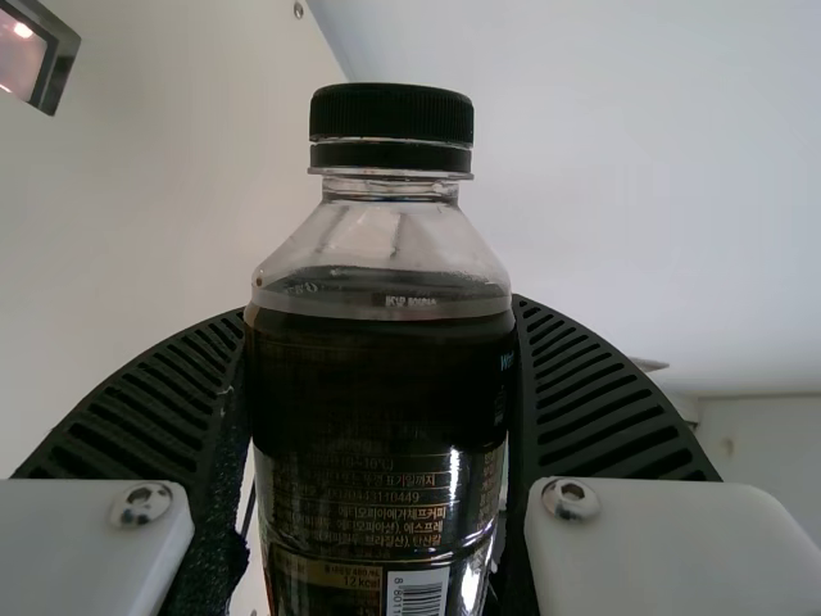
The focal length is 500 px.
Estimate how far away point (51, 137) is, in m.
0.28
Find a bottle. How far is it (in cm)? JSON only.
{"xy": [380, 347], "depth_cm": 9.4}
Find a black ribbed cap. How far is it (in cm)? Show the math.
Position in the image: (434, 116)
Endpoints: (390, 167), (393, 84)
Apparent size = sqrt((393 - 390)**2 + (167 - 84)**2) = 83 px
Actual size ~ 1.6 cm
Depth = focal length * actual size / apparent size = 500 * 1.6 / 83 = 9.6 cm
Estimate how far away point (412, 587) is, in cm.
10.3
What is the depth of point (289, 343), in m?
0.10
